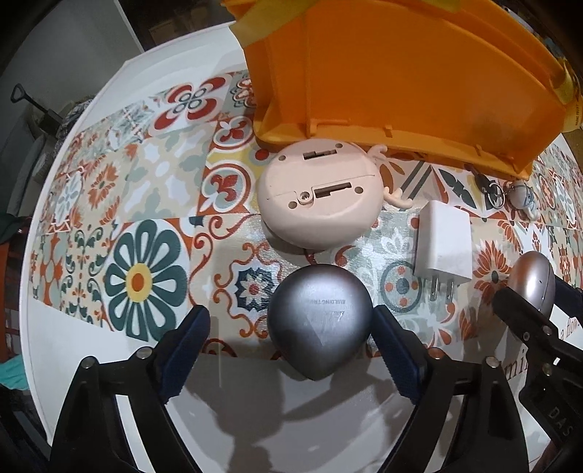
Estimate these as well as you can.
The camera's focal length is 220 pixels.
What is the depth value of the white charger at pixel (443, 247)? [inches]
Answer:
4.2
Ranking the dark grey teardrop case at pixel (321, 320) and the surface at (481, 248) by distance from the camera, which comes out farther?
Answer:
surface at (481, 248)
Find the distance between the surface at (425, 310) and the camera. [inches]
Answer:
4.7
